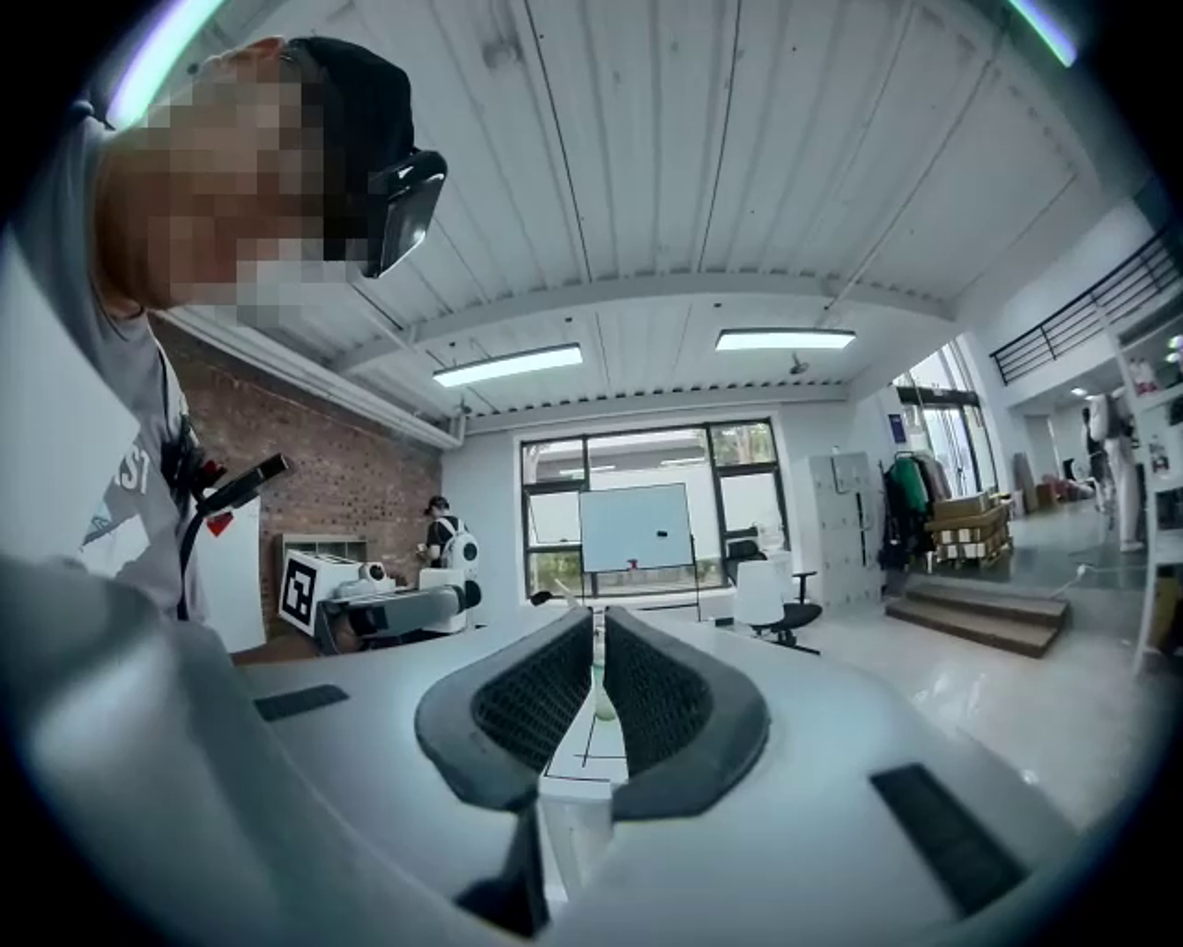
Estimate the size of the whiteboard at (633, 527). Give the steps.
Physical span ≈ 113.5 cm
Edges: (583, 532), (688, 523)
Apparent span = √((688 - 583)² + (532 - 523)²) = 105 px
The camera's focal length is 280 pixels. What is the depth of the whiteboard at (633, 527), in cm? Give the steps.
Distance = focal length · physical span / apparent span = 280 · 113.5 / 105 = 302.7 cm
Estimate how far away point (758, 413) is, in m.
3.421
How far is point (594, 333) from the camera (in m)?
2.230
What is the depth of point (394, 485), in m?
2.825
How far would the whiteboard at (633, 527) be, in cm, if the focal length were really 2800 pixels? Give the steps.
Distance = focal length · physical span / apparent span = 2800 · 113.5 / 105 = 3026.7 cm
